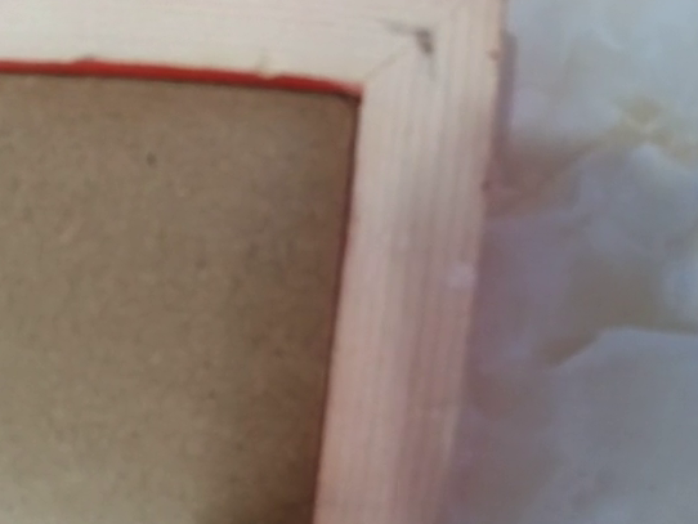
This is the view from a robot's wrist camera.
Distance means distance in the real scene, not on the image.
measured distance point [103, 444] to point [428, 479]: 5 centimetres
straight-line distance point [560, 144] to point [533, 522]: 6 centimetres
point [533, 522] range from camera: 10 centimetres
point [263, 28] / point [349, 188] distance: 2 centimetres
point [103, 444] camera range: 9 centimetres
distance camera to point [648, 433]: 10 centimetres
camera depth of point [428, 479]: 8 centimetres
